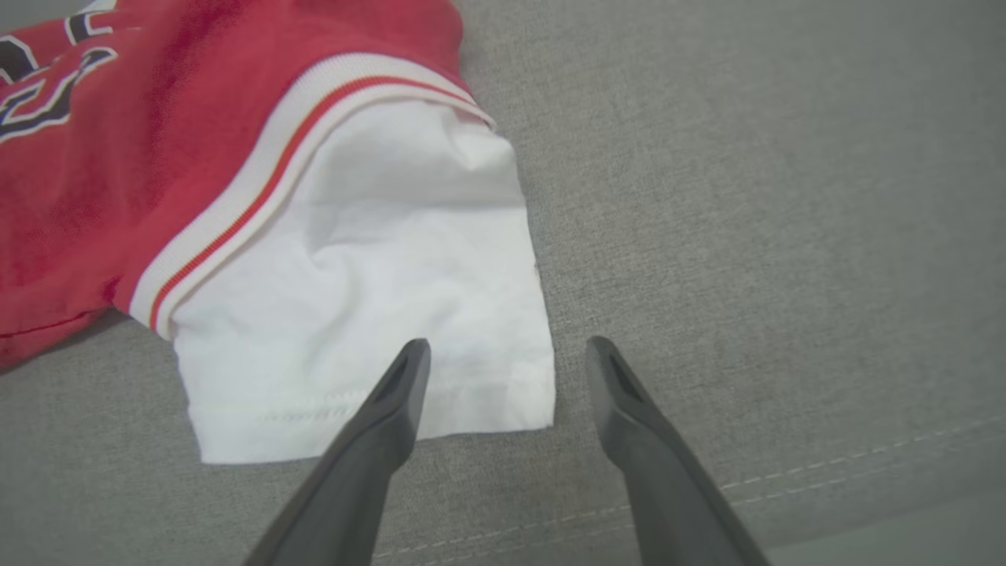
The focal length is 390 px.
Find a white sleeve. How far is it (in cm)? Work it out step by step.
Position in the image: (377, 298)
Endpoints: (186, 299), (534, 256)
Apparent span = √((534 − 186)² + (299 − 256)²) = 351 px
Real span ≈ 11.1 cm
Depth = focal length × real span ÷ apparent span = 390 × 11.1 ÷ 351 = 12.3 cm
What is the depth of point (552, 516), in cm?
11.6
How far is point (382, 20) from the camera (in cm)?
11.6
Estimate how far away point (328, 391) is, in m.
0.113
